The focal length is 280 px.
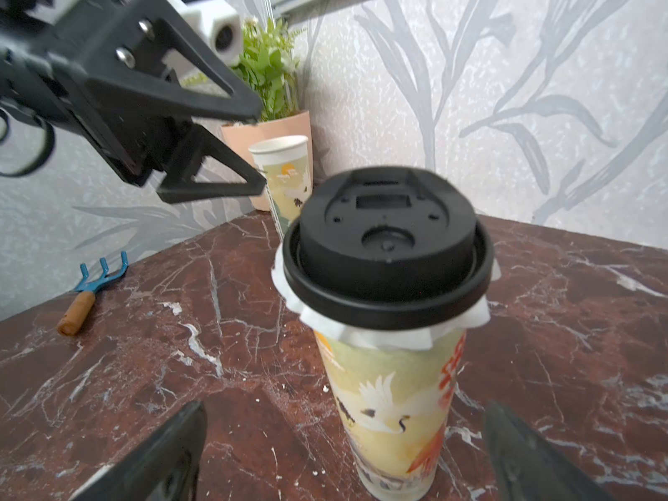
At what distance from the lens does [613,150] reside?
1.245ft

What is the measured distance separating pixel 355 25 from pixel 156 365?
0.65 m

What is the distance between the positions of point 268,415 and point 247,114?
0.23 metres

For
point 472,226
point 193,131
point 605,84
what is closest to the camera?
point 472,226

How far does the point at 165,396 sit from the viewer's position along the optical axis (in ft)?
0.94

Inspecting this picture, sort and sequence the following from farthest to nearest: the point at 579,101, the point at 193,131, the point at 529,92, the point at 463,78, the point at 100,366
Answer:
the point at 463,78, the point at 529,92, the point at 579,101, the point at 100,366, the point at 193,131

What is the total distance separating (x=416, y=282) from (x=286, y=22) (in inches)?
31.51

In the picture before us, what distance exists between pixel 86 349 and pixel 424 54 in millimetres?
666

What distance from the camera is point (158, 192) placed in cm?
21.9

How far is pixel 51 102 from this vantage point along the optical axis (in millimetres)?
172

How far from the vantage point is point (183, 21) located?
6.32 inches

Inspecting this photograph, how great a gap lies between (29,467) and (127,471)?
1.018ft

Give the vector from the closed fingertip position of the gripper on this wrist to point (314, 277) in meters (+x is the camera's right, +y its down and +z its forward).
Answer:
(-0.011, -0.042, 0.016)

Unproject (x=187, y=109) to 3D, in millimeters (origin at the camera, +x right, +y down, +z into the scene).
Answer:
(-78, -70, 153)

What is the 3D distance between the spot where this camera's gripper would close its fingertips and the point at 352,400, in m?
0.04

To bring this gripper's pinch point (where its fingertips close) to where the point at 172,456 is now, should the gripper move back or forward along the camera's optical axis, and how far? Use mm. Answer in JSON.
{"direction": "back", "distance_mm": 17}

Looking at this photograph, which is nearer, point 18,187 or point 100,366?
point 100,366

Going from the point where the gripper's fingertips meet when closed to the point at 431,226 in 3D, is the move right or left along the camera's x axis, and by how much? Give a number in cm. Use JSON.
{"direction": "right", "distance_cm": 3.3}

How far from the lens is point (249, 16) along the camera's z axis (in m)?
0.66

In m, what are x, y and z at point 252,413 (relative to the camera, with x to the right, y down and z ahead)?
(-0.073, 0.138, 0.257)

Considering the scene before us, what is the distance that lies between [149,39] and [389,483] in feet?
0.90

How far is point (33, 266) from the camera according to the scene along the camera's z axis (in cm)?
51.2

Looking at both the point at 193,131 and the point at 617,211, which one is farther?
the point at 617,211

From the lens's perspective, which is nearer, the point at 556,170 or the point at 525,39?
the point at 525,39

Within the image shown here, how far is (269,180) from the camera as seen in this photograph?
16.07 inches

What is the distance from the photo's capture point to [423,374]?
0.371 ft

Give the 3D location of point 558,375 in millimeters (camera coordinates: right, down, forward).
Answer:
(198, 102, 241)
